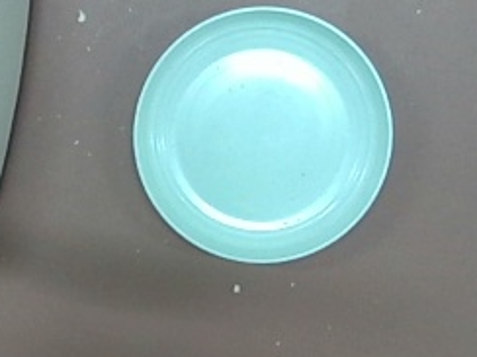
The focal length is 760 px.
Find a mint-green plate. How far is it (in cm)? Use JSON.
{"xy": [262, 119], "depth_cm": 59.9}
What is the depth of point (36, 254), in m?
0.634
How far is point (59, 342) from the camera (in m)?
0.644
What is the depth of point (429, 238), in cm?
61.2
